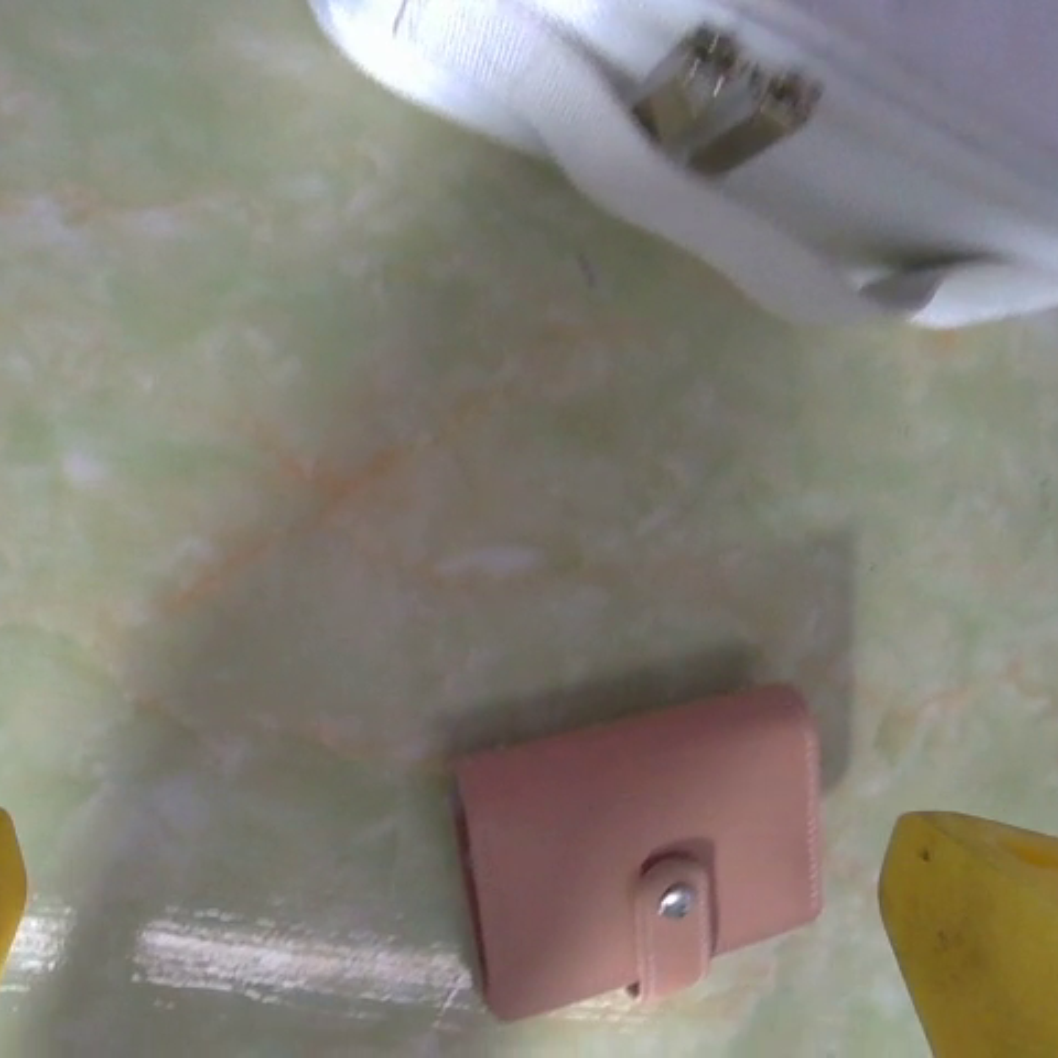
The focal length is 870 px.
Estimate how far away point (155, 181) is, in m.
0.212
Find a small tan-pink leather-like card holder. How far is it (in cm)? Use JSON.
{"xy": [642, 847], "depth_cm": 23.2}
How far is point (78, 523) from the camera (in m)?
0.209
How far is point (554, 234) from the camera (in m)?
0.244
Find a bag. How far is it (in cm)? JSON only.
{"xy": [926, 164], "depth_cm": 18.4}
